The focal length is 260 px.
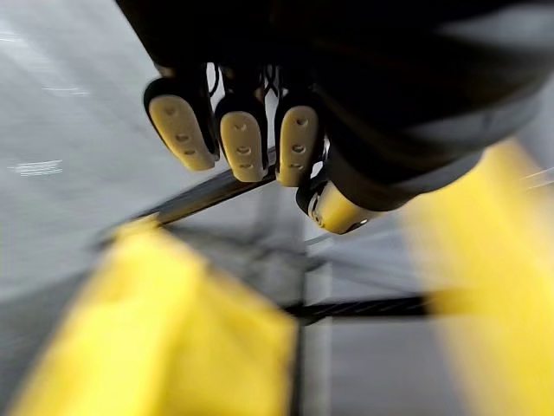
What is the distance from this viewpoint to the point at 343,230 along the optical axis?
118mm

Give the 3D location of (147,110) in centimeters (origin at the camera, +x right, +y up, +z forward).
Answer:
(-4.4, 3.4, 8.4)

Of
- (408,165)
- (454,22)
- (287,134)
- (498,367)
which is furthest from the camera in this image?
(498,367)

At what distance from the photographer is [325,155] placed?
99 millimetres

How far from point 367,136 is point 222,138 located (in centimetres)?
5.9

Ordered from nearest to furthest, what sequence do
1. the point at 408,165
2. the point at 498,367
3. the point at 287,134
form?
the point at 408,165 < the point at 287,134 < the point at 498,367

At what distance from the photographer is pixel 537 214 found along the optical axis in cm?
18.4

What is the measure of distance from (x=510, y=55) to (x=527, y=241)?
18.0 cm

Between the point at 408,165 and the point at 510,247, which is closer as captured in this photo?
the point at 408,165

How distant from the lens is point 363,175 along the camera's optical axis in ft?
0.24

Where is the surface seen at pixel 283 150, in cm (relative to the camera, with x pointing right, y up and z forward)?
(0.0, 2.6, 10.3)

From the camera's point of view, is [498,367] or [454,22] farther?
[498,367]

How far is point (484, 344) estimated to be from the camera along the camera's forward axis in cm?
17.4

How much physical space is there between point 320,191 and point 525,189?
0.18 meters

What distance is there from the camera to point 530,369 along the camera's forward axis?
0.15 metres

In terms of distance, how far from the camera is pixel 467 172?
2.84 inches

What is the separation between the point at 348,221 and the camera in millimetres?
105

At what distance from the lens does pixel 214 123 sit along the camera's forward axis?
0.325 ft

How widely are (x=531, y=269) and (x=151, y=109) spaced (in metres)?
0.23

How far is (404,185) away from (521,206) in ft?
0.57

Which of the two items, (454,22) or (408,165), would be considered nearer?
(454,22)

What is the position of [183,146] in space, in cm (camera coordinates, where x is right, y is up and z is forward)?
(-3.9, 2.6, 10.1)

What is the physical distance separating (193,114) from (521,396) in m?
0.23
